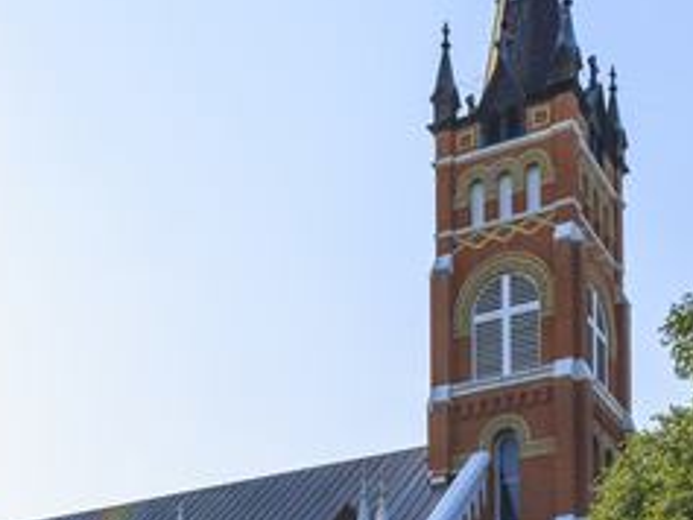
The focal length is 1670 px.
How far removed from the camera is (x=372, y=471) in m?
43.5

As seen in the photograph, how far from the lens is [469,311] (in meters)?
44.2

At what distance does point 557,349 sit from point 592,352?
1.48 m

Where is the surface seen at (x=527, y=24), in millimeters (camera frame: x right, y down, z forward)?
(5090, -6565, 47527)

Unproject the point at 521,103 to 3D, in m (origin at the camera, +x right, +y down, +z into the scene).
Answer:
(4.74, -4.19, 45.54)

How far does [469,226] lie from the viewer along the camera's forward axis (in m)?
45.2

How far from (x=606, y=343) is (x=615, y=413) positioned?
2.08 metres

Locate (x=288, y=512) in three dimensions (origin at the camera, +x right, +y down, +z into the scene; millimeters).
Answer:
(-1512, 6553, 43017)

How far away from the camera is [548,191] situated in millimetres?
44102

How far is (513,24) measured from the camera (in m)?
47.7

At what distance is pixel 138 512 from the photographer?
46568mm

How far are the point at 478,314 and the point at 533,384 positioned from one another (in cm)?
309

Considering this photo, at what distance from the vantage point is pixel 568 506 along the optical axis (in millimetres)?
40207

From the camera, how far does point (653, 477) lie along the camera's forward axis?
92.3 ft

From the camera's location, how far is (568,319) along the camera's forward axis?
4201 cm
